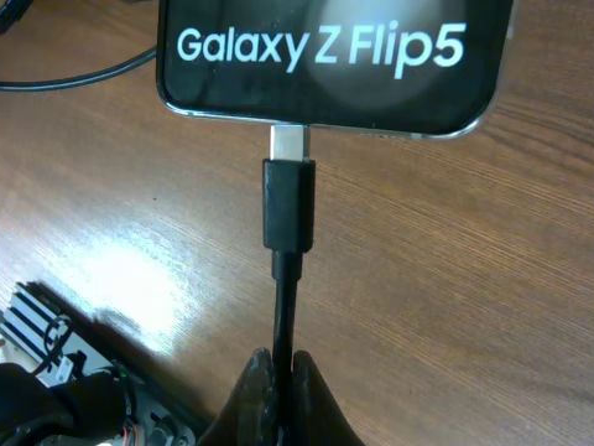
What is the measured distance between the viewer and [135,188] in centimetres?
44.1

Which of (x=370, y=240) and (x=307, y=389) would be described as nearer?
(x=307, y=389)

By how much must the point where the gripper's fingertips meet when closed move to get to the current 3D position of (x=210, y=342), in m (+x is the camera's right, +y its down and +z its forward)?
(-0.081, 0.081, 0.294)

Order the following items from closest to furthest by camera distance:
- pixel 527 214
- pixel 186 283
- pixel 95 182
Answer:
pixel 527 214 < pixel 186 283 < pixel 95 182

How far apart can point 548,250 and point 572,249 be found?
14 mm

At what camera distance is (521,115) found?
30.4 cm

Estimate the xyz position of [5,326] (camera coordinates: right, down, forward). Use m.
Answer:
(-0.355, 0.126, 0.477)

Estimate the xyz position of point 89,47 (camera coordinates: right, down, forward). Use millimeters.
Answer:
(-260, -220, 493)

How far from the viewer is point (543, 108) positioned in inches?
11.77

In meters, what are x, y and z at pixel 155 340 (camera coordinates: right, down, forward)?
(-0.148, 0.122, 0.414)

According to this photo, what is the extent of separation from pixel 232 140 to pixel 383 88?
0.34 metres

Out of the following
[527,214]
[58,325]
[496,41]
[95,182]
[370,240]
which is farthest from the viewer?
[95,182]

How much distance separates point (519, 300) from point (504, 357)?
4.3 centimetres

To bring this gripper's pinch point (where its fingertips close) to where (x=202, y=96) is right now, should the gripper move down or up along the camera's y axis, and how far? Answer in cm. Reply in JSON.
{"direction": "up", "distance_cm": 6.1}

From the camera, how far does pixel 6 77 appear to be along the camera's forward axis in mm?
553

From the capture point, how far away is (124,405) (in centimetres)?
37.0

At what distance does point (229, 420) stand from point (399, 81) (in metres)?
0.06

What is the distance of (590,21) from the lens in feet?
0.96

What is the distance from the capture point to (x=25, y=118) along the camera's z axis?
1.731 feet

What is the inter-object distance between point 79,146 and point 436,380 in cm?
46.3

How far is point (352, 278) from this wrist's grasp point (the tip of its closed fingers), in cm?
25.2

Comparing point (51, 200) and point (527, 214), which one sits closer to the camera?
point (527, 214)

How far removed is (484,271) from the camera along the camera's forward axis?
11.97 inches

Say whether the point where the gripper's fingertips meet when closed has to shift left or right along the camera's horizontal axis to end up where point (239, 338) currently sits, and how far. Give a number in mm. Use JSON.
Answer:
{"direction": "left", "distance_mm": 52}

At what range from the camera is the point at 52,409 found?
300 millimetres

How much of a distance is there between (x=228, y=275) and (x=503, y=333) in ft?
0.78
